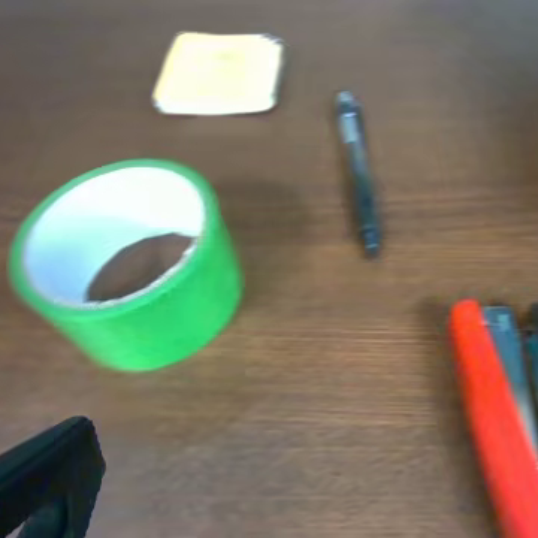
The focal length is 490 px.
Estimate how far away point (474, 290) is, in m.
0.239
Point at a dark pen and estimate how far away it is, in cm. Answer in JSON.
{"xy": [348, 106], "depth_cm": 32.0}
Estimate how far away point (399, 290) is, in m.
0.242
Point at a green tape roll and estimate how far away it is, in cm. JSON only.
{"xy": [139, 199], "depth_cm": 24.4}
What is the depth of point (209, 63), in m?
0.352
